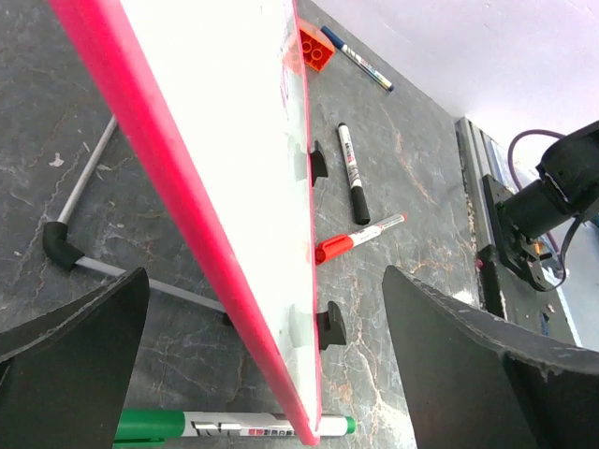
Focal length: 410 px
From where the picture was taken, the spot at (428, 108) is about 696 mm away.
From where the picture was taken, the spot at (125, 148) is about 257 mm away.
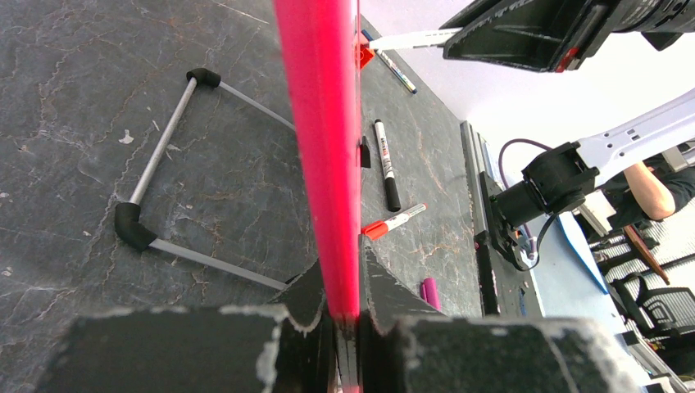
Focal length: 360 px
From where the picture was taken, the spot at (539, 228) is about 729 mm away.
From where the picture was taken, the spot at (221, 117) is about 265 mm away.
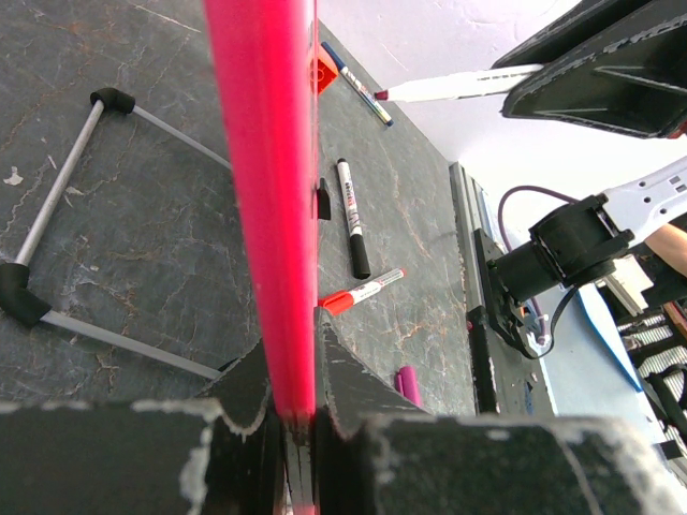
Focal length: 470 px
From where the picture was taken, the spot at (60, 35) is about 259 mm away.
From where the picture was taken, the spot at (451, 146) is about 830 mm away.
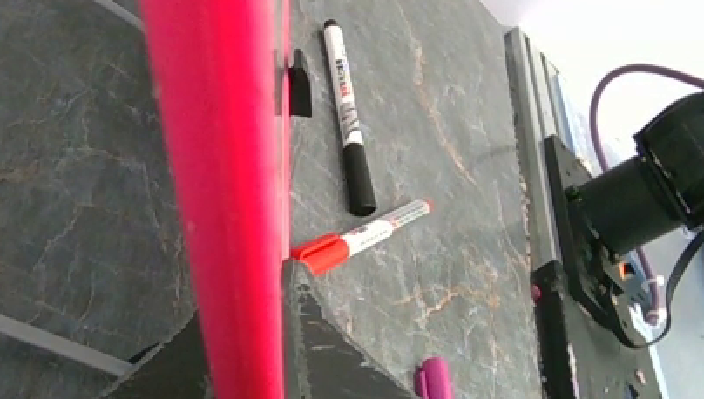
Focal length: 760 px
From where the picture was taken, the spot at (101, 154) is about 257 mm away.
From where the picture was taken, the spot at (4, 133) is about 228 mm away.
